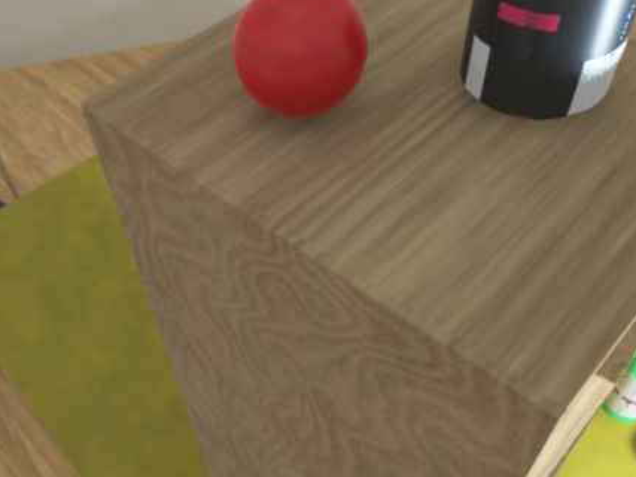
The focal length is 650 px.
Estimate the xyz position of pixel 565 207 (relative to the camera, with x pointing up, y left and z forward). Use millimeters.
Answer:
(14, -117, 323)

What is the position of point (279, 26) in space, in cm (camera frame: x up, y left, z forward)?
(10.5, 2.0, 32.7)

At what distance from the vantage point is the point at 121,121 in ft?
1.244

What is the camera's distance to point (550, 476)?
746 millimetres

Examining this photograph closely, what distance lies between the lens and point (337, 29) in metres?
0.332

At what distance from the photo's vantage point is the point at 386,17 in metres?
0.449

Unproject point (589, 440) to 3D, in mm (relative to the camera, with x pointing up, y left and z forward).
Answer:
(-266, -355, 876)

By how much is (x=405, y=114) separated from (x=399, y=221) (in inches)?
3.33

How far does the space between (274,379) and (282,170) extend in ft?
0.516

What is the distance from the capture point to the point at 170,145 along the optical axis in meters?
0.363

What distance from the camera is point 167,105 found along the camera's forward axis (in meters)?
0.389

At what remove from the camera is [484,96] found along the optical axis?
1.209 ft

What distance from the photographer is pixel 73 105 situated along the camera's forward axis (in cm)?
265.5

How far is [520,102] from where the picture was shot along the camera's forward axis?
0.357m
